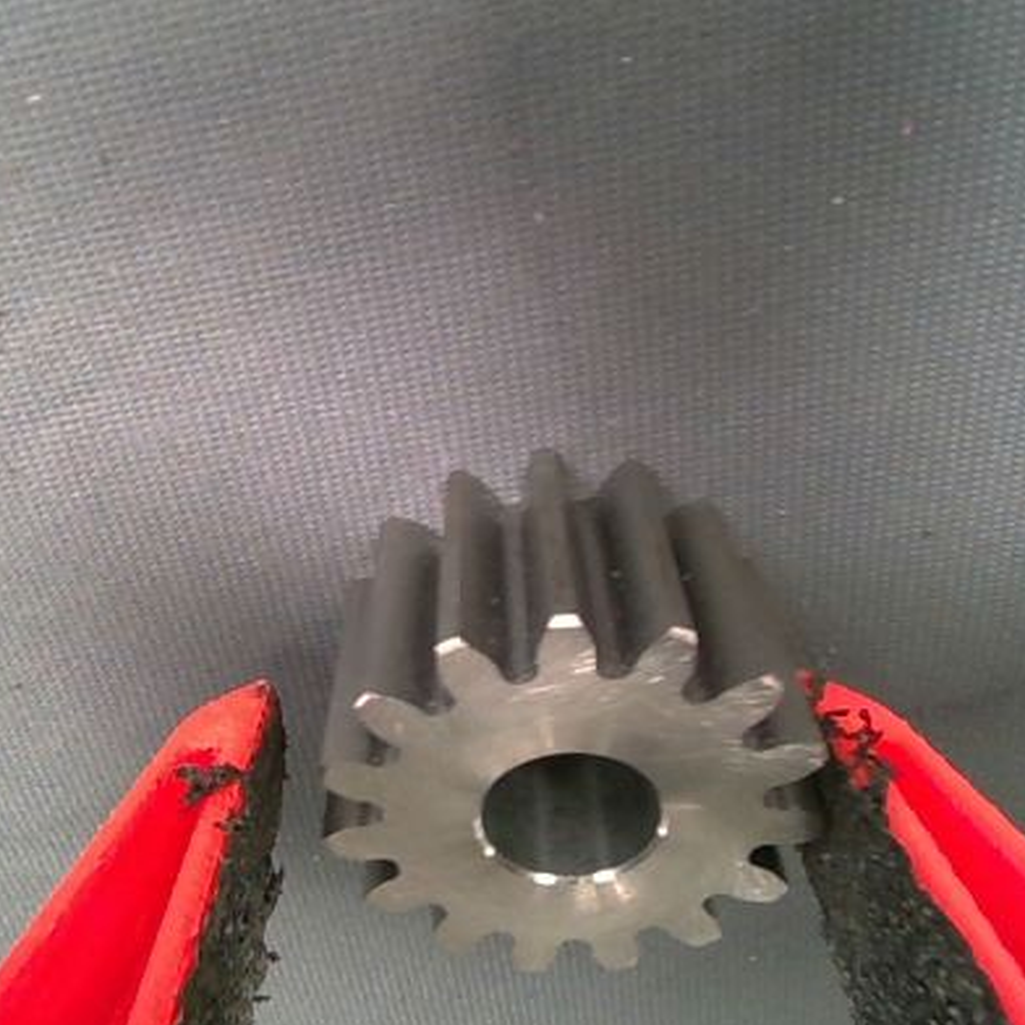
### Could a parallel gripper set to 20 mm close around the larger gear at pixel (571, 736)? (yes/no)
no

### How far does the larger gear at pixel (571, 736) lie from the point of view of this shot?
About 7.7 cm from the camera.

